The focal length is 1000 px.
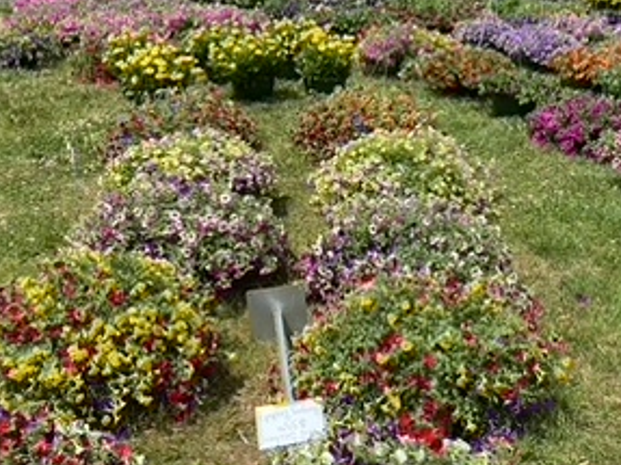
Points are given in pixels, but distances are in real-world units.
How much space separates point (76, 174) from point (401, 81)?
2694mm

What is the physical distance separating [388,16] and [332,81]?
1.51 meters

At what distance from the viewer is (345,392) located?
3.45 meters

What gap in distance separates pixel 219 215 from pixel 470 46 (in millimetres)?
3825

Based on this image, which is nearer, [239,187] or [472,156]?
[239,187]

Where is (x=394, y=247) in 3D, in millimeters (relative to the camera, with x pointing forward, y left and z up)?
(4189, -352, -61)

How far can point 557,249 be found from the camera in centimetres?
501

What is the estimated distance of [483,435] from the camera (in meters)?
3.47

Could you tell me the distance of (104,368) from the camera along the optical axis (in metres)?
3.47

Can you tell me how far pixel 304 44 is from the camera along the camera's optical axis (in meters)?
7.21

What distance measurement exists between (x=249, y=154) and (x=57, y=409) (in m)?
2.10

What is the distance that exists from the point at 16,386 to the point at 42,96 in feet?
13.8

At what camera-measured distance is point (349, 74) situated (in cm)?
746

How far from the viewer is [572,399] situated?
376 cm

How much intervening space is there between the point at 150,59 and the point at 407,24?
85.7 inches

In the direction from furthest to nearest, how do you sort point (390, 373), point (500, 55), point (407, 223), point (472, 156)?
1. point (500, 55)
2. point (472, 156)
3. point (407, 223)
4. point (390, 373)

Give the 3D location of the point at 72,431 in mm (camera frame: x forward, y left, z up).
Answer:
(2956, 690, -576)

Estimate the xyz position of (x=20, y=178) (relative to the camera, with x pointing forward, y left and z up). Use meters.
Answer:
(5.84, 1.68, 0.32)

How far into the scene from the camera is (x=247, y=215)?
4520mm

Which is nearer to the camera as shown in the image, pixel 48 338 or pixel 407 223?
pixel 48 338

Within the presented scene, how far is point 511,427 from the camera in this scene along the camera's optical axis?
139 inches

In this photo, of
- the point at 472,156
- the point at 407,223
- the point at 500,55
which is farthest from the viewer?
the point at 500,55

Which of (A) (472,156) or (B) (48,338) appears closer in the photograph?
(B) (48,338)
